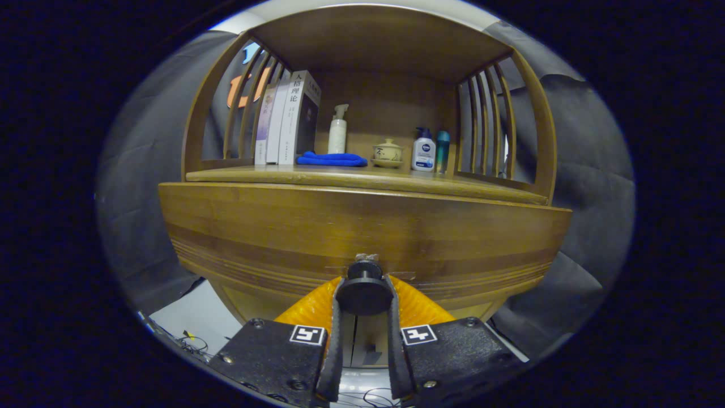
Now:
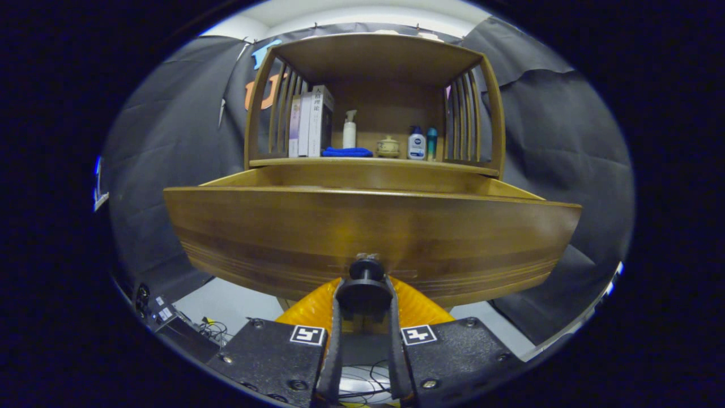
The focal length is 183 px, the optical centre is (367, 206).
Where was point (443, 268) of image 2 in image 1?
[441, 274]
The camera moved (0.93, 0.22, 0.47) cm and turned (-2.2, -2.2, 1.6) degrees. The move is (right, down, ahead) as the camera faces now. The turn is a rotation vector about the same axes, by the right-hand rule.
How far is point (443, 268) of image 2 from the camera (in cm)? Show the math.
In image 1: (441, 274)
Lens distortion: too large to triangulate
Depth ≈ 15.1 cm
